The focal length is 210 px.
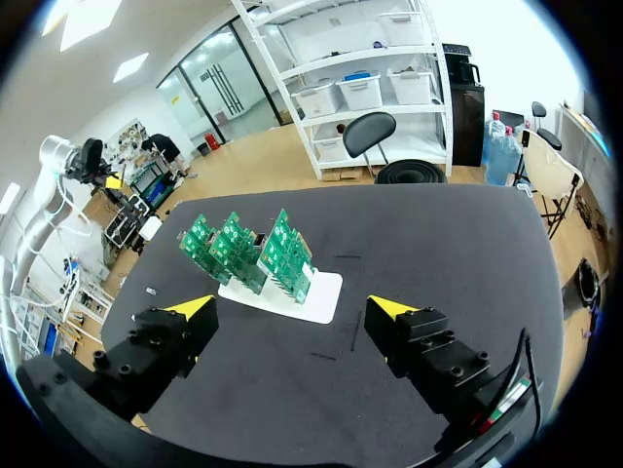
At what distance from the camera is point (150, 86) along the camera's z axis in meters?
2.896

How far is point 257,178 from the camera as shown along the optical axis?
2285 millimetres

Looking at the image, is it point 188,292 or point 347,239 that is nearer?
point 347,239

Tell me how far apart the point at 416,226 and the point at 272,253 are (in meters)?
0.246

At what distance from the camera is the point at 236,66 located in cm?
259.2

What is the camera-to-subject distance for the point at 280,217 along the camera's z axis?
0.214m

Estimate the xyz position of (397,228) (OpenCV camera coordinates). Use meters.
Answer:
(0.165, 0.002, 0.317)

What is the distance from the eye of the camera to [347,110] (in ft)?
4.051

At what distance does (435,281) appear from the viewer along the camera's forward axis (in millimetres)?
232

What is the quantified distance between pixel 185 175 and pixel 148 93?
2326 millimetres

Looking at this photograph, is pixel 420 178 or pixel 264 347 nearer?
pixel 264 347

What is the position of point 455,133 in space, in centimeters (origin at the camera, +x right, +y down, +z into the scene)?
(114.3, -69.3, 106.0)

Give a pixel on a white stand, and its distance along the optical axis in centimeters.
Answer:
(320, 295), 28.7 centimeters

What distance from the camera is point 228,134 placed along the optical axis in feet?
12.565

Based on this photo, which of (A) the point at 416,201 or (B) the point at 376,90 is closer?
(A) the point at 416,201

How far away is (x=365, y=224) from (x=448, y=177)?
53.81 inches

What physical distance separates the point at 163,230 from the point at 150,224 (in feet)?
5.394

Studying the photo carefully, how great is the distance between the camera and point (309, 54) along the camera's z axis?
1.332 meters
